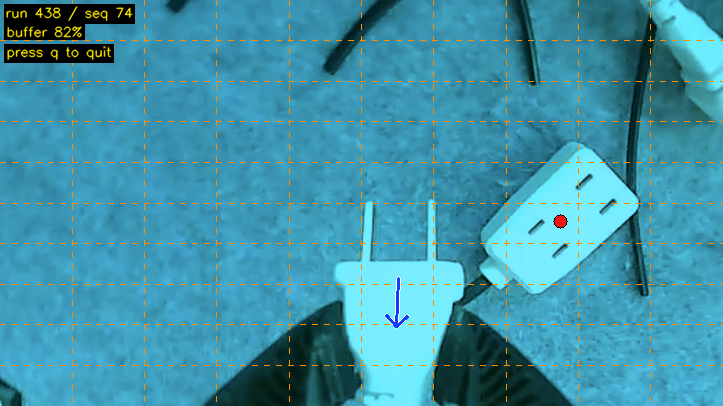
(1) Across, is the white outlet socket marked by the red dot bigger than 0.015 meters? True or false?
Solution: true
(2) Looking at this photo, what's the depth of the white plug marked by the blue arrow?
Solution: roughly 0.120 meters
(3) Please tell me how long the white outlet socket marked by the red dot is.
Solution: roughly 0.055 meters
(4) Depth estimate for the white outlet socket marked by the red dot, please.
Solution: roughly 0.197 meters
